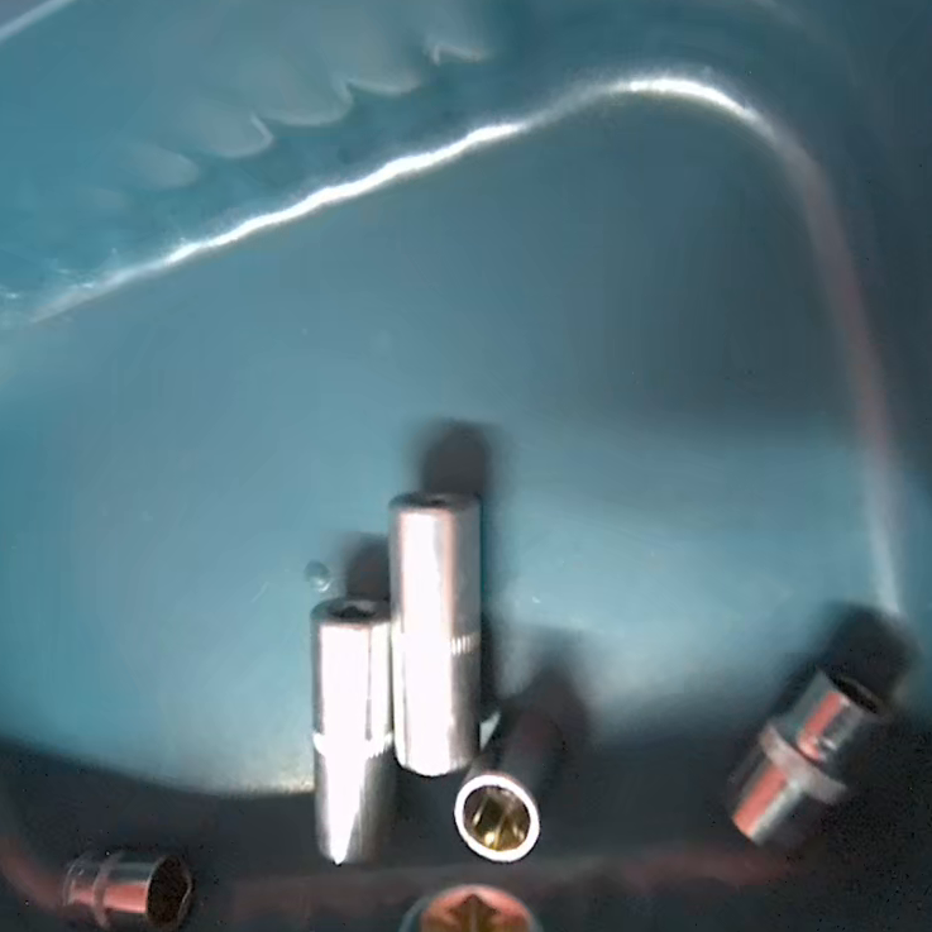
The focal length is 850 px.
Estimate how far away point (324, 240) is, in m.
0.161
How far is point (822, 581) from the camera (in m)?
0.148
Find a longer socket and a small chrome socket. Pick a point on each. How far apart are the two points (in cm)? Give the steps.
Longer socket: at (435, 521), depth: about 15.1 cm
Small chrome socket: at (511, 769), depth: about 15.2 cm
Gap across the image: about 4.3 cm
Depth gap = 15.2 - 15.1 = 0.1 cm
Total distance = sqrt(gap across the image^2 + depth gap^2) = sqrt(4.3^2 + 0.1^2) = 4.3 cm
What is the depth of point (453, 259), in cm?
15.5
